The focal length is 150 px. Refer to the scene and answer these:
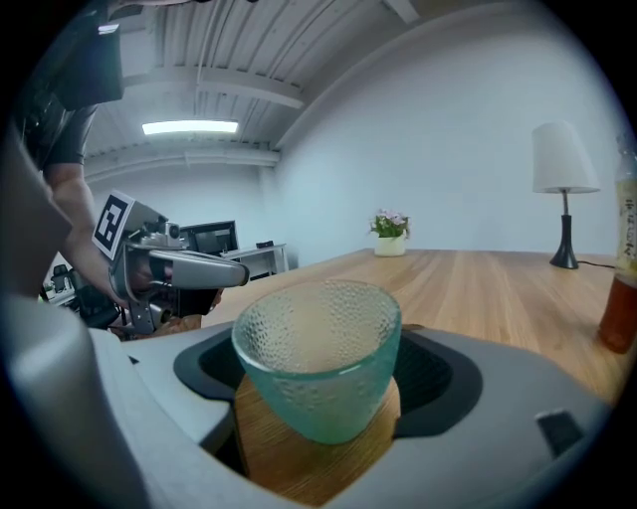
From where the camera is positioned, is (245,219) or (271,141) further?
(245,219)

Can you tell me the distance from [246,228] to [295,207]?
45.32 inches

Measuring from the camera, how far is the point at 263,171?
2.552 meters

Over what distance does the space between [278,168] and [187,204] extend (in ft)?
5.642

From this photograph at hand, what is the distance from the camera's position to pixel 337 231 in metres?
1.676

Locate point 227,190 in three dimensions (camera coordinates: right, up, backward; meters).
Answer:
(-1.660, 1.103, -2.474)

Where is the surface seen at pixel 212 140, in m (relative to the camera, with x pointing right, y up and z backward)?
(-1.822, 1.907, -1.989)

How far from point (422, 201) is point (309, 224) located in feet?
4.708

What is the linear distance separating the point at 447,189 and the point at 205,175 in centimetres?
333.1

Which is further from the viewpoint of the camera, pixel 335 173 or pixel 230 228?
pixel 230 228

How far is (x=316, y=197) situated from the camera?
1824 mm

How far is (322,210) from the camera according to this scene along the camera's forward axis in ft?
5.844

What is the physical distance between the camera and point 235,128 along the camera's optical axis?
4.377 ft

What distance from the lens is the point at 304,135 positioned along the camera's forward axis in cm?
170.0

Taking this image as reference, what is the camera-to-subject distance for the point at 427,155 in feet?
2.570

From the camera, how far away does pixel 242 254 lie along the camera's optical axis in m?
1.880

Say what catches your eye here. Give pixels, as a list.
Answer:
- cup [318, 359]
